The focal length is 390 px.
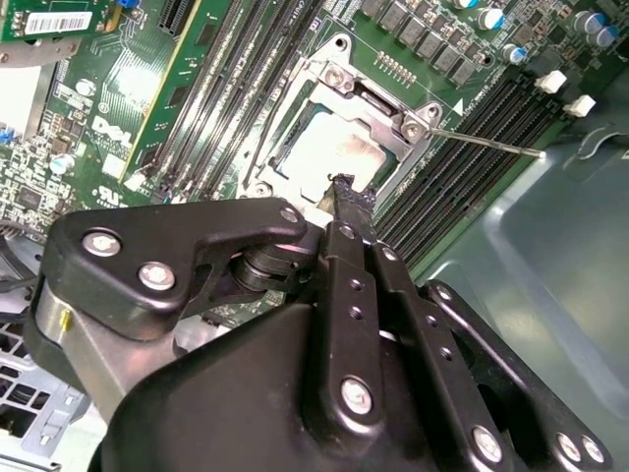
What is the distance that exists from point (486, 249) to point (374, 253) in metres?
0.112

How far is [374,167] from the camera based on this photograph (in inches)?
7.89

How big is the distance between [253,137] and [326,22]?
2.49 inches

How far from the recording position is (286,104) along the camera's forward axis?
0.189 metres

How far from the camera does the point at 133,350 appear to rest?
0.068m

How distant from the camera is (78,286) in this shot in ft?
0.218

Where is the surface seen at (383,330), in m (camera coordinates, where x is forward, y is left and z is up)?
(0.102, -0.019, -0.025)

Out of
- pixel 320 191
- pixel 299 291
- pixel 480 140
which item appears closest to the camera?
pixel 299 291

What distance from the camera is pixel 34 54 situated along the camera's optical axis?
135 mm

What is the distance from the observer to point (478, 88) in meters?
0.187

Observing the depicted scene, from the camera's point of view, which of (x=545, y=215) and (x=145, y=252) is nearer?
(x=145, y=252)

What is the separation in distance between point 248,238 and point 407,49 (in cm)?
13.1

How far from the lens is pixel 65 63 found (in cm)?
18.1

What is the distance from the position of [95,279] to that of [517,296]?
6.86 inches

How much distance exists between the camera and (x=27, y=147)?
0.203 m

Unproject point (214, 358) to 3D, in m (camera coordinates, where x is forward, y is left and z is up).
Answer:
(0.065, 0.016, -0.021)

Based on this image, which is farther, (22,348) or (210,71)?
(22,348)

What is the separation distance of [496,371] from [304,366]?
5.6 centimetres

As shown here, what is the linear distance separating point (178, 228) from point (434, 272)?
18.6 centimetres

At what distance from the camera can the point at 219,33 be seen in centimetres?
17.1

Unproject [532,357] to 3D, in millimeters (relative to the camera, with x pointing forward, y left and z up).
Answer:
(157, -89, -50)

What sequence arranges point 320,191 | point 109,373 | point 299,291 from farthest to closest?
point 320,191
point 299,291
point 109,373

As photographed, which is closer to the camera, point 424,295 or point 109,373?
point 109,373
